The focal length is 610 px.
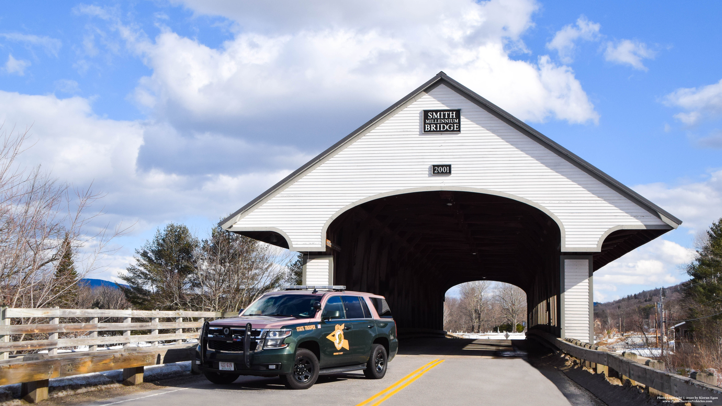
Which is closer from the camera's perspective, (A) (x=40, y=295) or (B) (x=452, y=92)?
(A) (x=40, y=295)

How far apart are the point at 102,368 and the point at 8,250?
24.6 feet

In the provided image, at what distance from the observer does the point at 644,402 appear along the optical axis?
9.11 meters

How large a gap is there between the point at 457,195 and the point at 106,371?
15004mm

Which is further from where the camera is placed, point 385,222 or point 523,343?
point 523,343

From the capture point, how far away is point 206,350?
10.7 meters

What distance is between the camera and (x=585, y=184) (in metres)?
20.2

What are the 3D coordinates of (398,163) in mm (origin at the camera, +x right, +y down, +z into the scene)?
(1331, -1380, 21375)

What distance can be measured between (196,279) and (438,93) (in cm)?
3262

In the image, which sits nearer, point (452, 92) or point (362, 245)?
point (452, 92)

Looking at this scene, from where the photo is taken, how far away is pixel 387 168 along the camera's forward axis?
2142cm

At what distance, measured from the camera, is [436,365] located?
16.7m

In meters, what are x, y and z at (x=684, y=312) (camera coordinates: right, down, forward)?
(36.87, 12.52, 69.12)

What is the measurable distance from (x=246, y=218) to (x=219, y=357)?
11.4 m

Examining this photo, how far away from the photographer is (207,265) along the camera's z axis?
46938 mm

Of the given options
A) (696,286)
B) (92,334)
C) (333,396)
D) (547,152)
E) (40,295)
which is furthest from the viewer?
(696,286)

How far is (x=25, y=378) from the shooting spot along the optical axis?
8.25 m

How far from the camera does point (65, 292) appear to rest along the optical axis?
17953 millimetres

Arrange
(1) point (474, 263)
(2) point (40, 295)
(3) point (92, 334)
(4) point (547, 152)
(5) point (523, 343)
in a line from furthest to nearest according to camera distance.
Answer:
(1) point (474, 263) > (5) point (523, 343) > (4) point (547, 152) > (2) point (40, 295) > (3) point (92, 334)

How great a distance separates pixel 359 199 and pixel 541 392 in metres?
11.1

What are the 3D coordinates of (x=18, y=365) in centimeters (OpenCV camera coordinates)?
(-457, 216, 808)

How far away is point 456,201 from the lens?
24.5 meters

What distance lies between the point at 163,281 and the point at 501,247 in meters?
26.4
